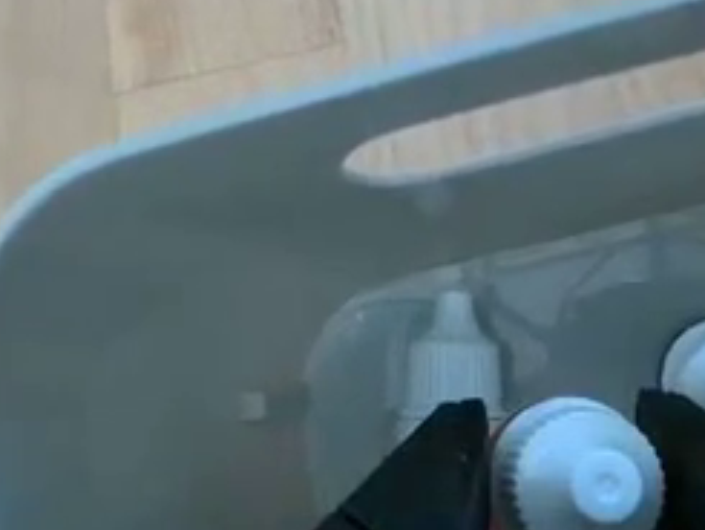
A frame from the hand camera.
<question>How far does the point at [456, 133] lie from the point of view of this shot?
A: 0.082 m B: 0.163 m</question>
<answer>B</answer>
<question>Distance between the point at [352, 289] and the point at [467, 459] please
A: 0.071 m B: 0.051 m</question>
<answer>A</answer>
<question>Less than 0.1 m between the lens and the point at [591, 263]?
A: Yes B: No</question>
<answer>B</answer>
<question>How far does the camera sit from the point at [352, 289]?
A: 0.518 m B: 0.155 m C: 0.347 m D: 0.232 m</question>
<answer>B</answer>
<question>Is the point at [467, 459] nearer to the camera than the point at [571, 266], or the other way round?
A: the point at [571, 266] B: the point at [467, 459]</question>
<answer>B</answer>
